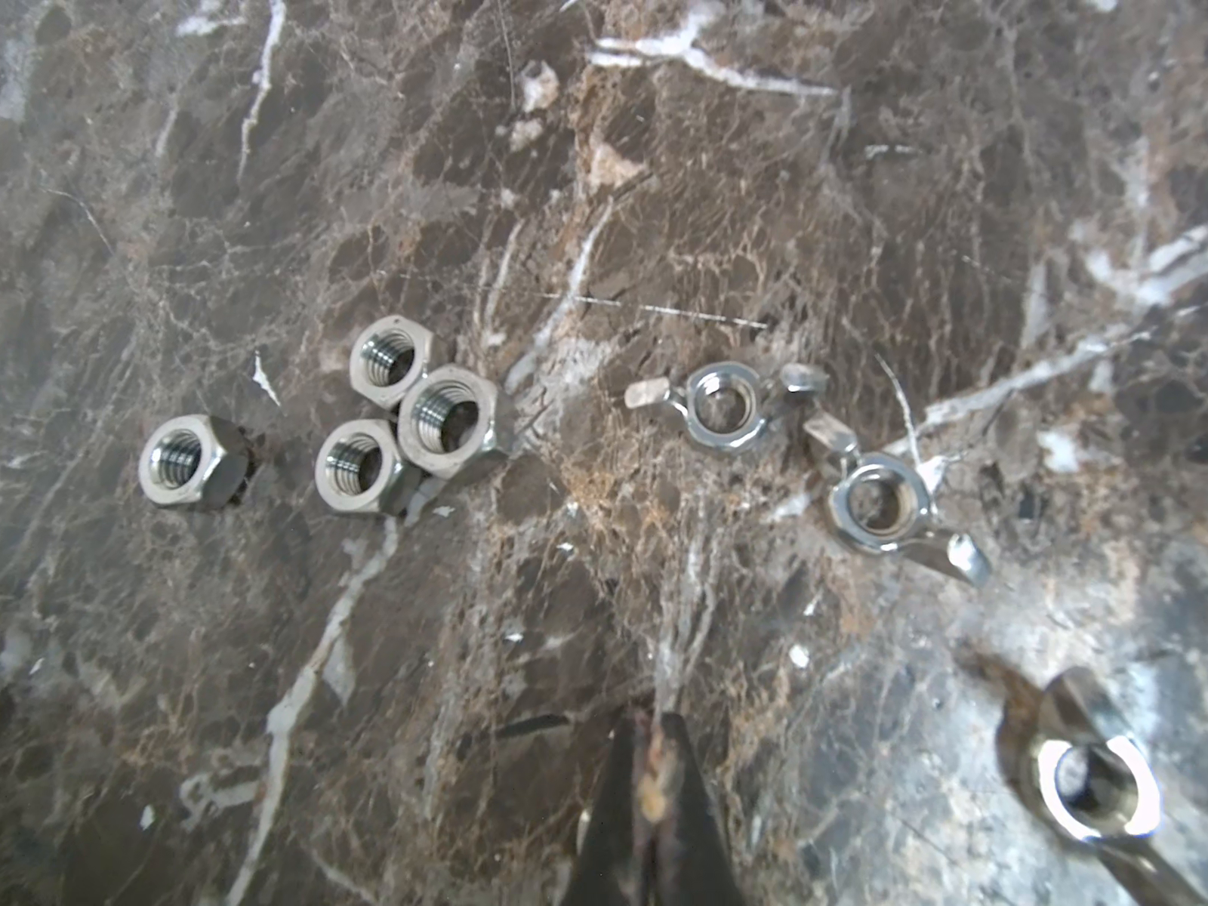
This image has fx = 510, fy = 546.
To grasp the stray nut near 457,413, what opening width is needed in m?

0.028 meters

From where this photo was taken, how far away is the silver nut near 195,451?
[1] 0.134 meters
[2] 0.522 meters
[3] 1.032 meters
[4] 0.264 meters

1

